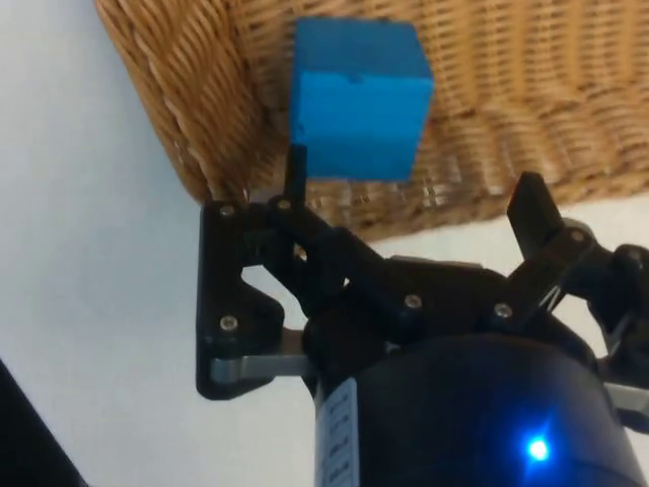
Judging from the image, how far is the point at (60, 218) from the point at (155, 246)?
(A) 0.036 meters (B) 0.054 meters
B
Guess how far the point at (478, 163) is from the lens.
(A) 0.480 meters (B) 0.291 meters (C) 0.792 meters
B
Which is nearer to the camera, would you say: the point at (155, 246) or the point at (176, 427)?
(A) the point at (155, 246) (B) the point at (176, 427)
A
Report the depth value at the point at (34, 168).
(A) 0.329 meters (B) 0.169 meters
A
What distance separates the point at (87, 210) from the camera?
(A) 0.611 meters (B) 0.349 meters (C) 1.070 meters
B
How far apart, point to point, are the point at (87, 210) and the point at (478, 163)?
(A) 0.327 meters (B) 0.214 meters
B
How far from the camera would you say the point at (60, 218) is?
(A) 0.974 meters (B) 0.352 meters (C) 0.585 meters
B
